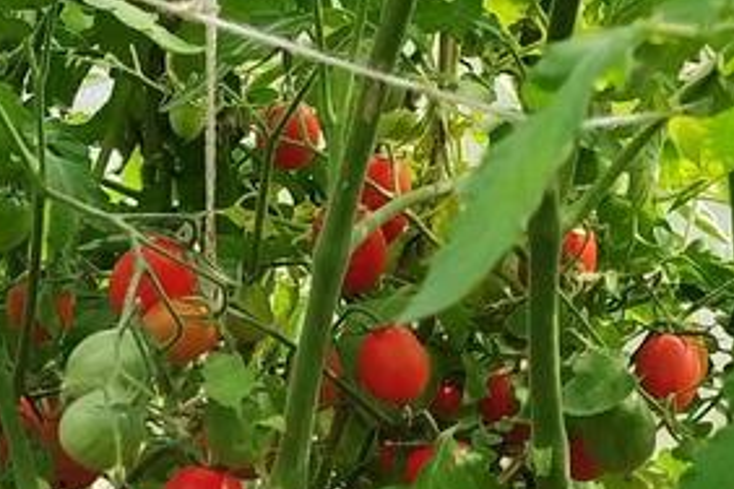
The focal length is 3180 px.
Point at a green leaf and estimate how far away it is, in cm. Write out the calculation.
Location: (519, 170)
Endpoints: (415, 321), (607, 35)
Size in pixels = sqrt((607 - 415)**2 + (321 - 35)**2) = 344 px
Real size ~ 8.2 cm
Distance = focal length * real size / size in pixels = 3180 * 8.2 / 344 = 75.8 cm
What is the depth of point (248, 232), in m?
1.13
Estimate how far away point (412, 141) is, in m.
1.10
